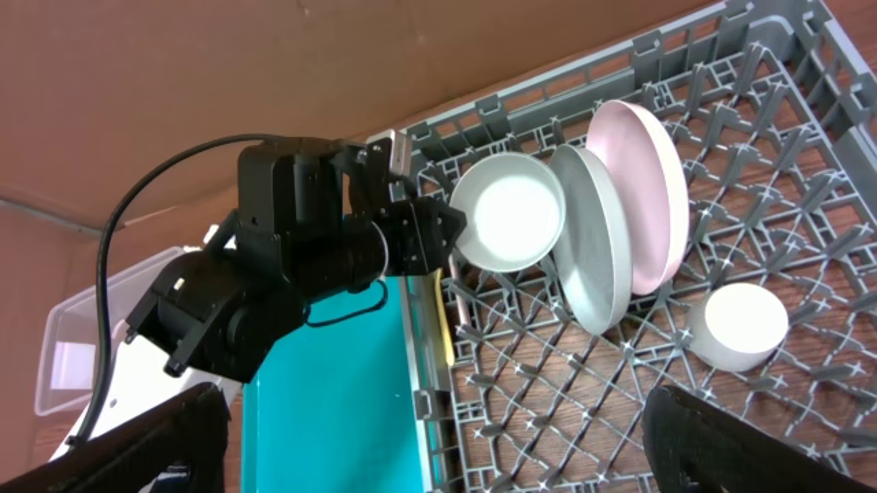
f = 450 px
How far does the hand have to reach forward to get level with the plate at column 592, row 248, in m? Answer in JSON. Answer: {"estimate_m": 0.331}
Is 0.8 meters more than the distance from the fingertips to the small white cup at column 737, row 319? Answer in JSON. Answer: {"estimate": true}
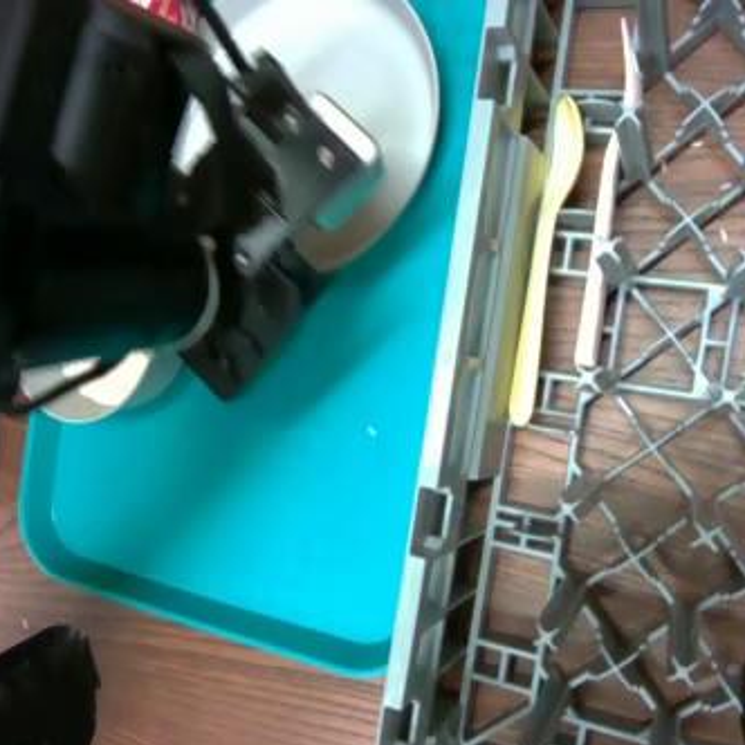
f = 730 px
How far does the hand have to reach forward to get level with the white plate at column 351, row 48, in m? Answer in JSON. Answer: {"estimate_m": 0.393}
